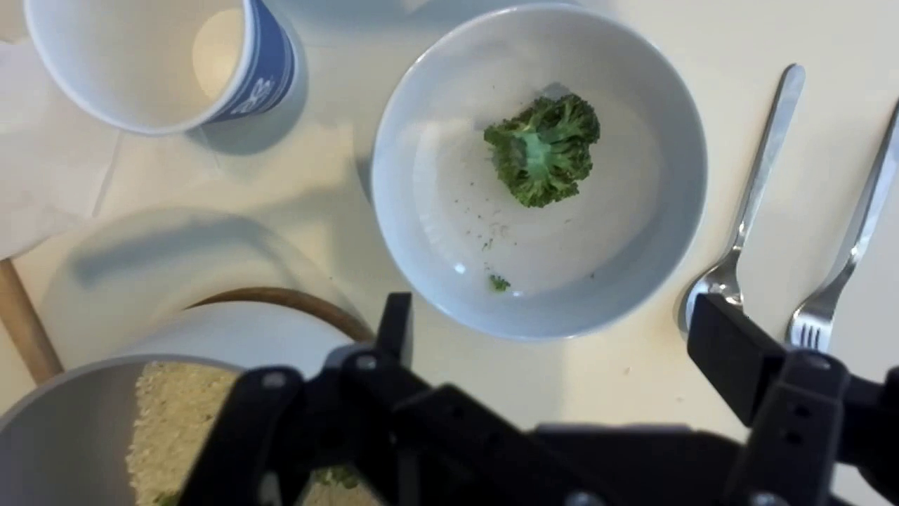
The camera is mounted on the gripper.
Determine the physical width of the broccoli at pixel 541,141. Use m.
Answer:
0.066 m
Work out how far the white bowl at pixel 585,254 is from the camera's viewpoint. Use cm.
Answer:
32.4 cm
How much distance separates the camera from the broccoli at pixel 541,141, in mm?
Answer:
302 mm
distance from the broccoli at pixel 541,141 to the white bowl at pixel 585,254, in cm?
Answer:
7.6 cm
